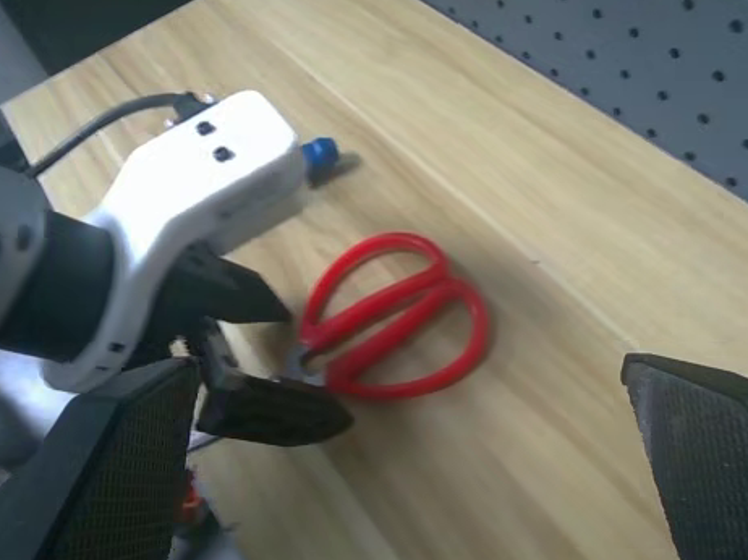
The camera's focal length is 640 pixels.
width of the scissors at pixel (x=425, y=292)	3.6 in
